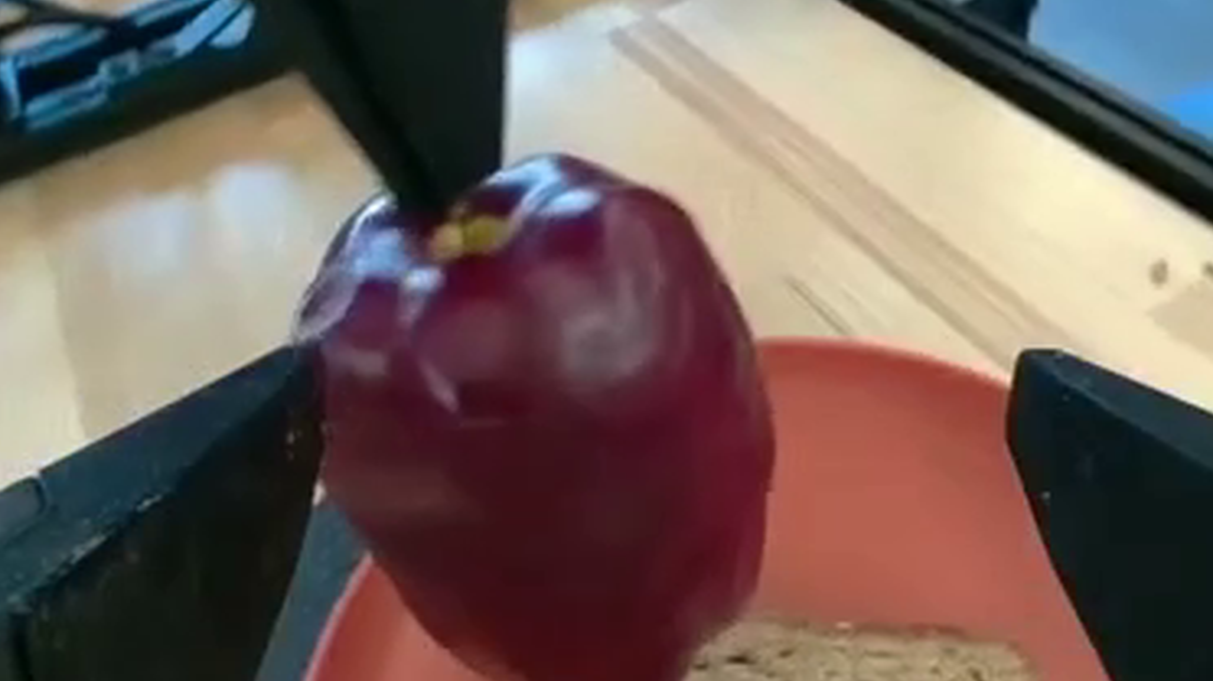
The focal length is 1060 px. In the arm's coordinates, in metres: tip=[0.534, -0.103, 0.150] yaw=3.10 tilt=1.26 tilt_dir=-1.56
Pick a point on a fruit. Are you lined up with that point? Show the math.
Fruit: at (523, 327)
Where the gripper would land if lowered straight down: (697, 605)
Error right in the image: about -0.016 m
Error up in the image: about 0.018 m
Image right, in the arm's axes = (cos(yaw), sin(yaw)) = (cos(3.10), sin(3.10)) = (-0.999, 0.042)
Image up, in the arm's axes = (-sin(yaw), cos(yaw)) = (-0.042, -0.999)
Move = error right * image right + error up * image up = -0.016 * (-0.999, 0.042) + 0.018 * (-0.042, -0.999) = (0.015, -0.019) m
New position = tip + move = (0.534, -0.103) + (0.015, -0.019) = (0.549, -0.122) m
Distance to move = sqrt(0.015^2 + (-0.019)^2) = 0.024 m
Lined up (within 0.02 m)? 0.024 >= 0.02, so no
